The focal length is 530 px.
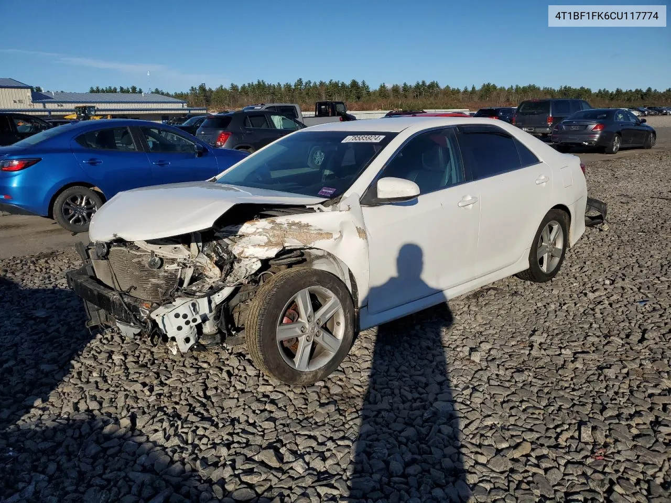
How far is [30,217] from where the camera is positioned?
981cm

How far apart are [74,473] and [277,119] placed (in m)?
13.4

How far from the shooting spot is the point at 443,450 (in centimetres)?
288

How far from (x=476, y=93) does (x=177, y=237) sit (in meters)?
73.1

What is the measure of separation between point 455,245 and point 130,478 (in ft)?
9.09

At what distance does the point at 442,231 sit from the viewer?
13.3 ft

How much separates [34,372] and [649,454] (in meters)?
3.98

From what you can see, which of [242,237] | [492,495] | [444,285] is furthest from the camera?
[444,285]

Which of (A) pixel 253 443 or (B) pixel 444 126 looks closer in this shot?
(A) pixel 253 443

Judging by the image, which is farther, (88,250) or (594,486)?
(88,250)

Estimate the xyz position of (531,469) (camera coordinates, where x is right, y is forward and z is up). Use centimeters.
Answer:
(101, 272, -113)

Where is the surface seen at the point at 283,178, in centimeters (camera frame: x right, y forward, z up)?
(-43, 432, 60)

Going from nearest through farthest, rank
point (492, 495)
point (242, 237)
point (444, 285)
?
point (492, 495), point (242, 237), point (444, 285)

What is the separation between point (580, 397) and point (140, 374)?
3.00 m

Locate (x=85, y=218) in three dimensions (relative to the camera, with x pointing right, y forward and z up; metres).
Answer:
(-3.87, 8.15, 0.51)

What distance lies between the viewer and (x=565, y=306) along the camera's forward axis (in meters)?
4.86

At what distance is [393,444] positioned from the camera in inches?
115

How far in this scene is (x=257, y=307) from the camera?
10.5 ft

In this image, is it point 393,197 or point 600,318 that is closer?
point 393,197

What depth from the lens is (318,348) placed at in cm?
363

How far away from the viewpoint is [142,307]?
320 centimetres

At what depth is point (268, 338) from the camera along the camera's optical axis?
322 centimetres

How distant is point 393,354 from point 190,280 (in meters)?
1.60
